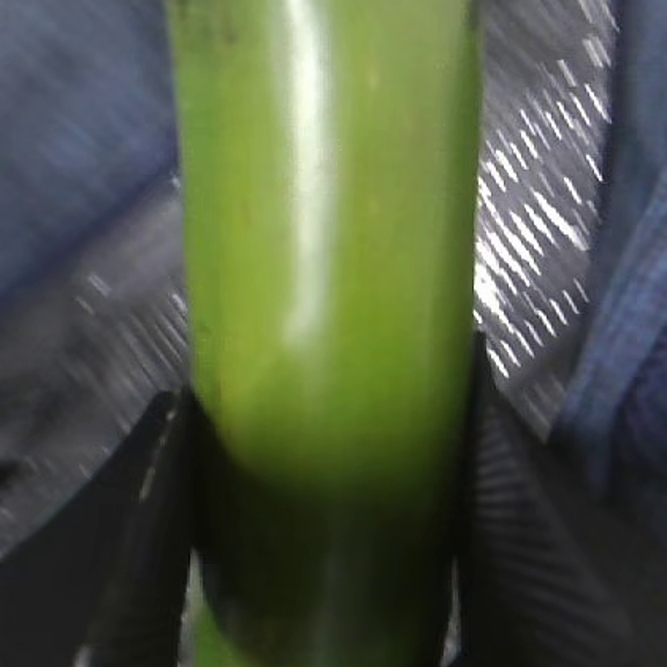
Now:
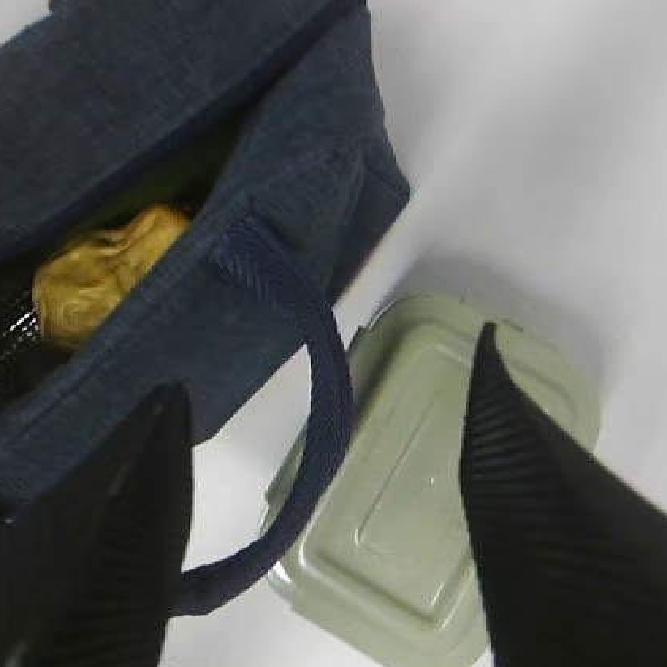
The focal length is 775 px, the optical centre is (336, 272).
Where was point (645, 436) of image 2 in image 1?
out of view
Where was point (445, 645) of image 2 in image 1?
out of view
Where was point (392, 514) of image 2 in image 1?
out of view
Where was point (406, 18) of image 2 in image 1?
out of view
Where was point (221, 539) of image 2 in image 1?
out of view
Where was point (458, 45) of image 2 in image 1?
out of view
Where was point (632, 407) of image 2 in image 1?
out of view
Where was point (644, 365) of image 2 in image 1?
out of view
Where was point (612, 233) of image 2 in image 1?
out of view
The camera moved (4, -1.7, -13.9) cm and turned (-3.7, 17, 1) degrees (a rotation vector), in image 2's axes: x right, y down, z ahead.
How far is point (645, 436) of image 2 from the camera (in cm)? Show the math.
Match in image 1: out of view, so can't triangulate
Depth: about 36.6 cm
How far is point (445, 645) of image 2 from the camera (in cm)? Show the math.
Match in image 1: out of view, so can't triangulate
Depth: about 31.0 cm
